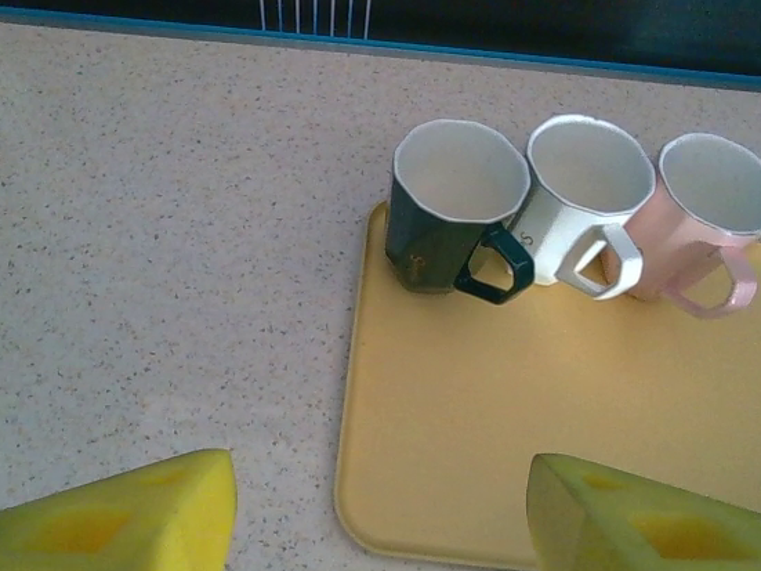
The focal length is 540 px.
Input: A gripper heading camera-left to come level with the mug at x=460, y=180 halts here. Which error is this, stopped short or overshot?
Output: Overshot
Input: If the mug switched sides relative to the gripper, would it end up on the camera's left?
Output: Yes
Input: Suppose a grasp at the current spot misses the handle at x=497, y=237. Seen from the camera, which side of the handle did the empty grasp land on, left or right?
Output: Left
